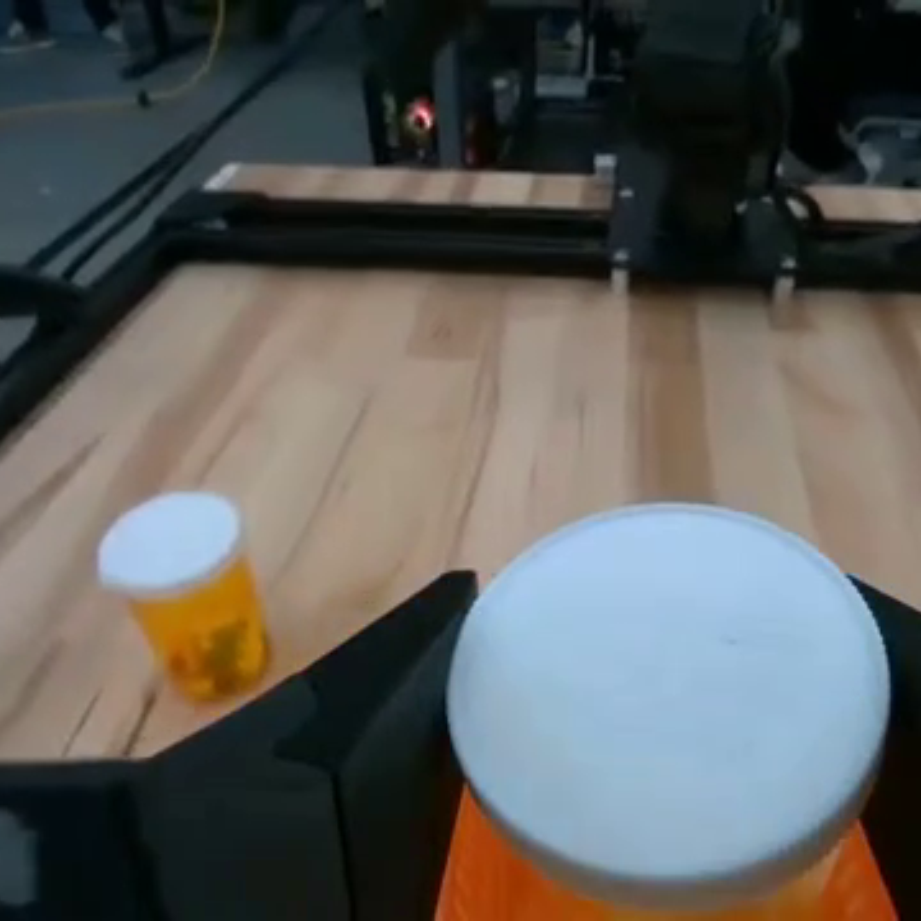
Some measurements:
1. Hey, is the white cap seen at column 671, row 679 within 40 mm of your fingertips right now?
Yes
